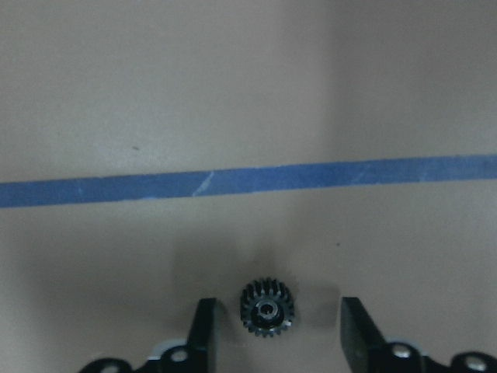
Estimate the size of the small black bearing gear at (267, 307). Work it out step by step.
True size ~ 2.3 cm
Opposite edges: (267, 278), (267, 335)
Size in pixels = 335 - 278 = 57 px
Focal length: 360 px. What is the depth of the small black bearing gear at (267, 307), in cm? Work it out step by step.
Depth = focal length * true size / size in pixels = 360 * 2.3 / 57 = 14.5 cm
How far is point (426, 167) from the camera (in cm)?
14.3
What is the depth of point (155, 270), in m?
0.150
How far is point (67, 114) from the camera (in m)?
0.134
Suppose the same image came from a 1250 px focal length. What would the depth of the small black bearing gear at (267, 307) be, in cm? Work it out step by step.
Depth = focal length * true size / size in pixels = 1250 * 2.3 / 57 = 50.4 cm
